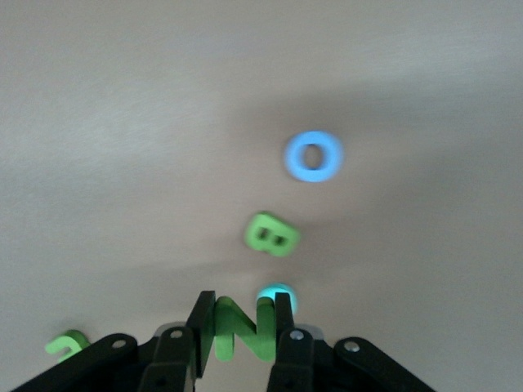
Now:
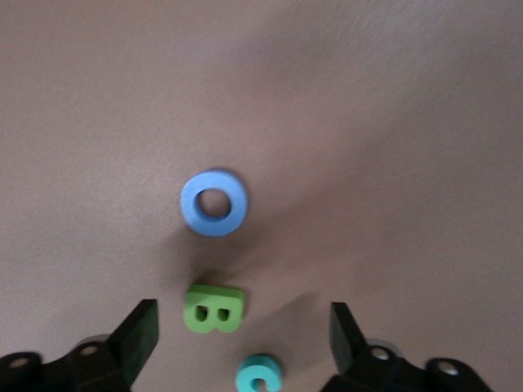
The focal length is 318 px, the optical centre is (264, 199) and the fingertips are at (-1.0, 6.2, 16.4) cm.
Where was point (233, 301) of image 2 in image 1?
[293, 233]
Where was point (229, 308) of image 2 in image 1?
[287, 237]
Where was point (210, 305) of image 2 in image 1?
[272, 230]
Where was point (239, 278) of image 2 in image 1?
[304, 219]
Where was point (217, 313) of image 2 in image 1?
[274, 238]
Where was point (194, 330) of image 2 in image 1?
[250, 245]
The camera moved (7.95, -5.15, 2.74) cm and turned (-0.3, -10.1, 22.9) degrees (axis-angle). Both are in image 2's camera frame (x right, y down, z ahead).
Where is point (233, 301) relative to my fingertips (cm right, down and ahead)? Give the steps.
In image 1: (293, 233)
Lens distortion: small
Corrected for the turn = (293, 233) rotated by (0.3, 10.1, -22.9) degrees = (361, 207)
Parallax in x = 361 - 233 = 128 px
Pixels from centre = 361 - 264 = 97 px
Depth = (focal length * move right - pixels from centre * move ahead) / parallax = (318 * 7.95 - 97 * 2.74) / 128 = (2528.1 - 265.78) / 128 = 2262.32 / 128 = 17.7 cm
Right of the camera = (x - centre x) * depth / focal length = (233 - 264) * 17.7 / 318 = -1.7 cm
Down from the camera = (y - centre y) * depth / focal length = (301 - 199) * 17.7 / 318 = 5.7 cm
Offset = (right, down, depth) - fingertips = (-1.7, 5.7, 17.7) - (-1.0, 6.2, 16.4) = (-0.7, -0.5, 1.3) cm
Between the fingers? maybe
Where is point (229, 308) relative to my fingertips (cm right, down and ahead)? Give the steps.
In image 1: (287, 237)
Lens distortion: small
Corrected for the turn = (287, 237) rotated by (0.3, 10.1, -22.9) degrees = (356, 213)
Parallax in x = 356 - 229 = 127 px
Pixels from centre = 356 - 264 = 92 px
Depth = (focal length * move right - pixels from centre * move ahead) / parallax = (318 * 7.95 - 92 * 2.74) / 127 = (2528.1 - 252.08) / 127 = 2276.02 / 127 = 17.9 cm
Right of the camera = (x - centre x) * depth / focal length = (229 - 264) * 17.9 / 318 = -2.0 cm
Down from the camera = (y - centre y) * depth / focal length = (308 - 199) * 17.9 / 318 = 6.1 cm
Offset = (right, down, depth) - fingertips = (-2.0, 6.1, 17.9) - (-1.0, 6.2, 16.4) = (-1.0, -0.1, 1.5) cm
Between the fingers? no
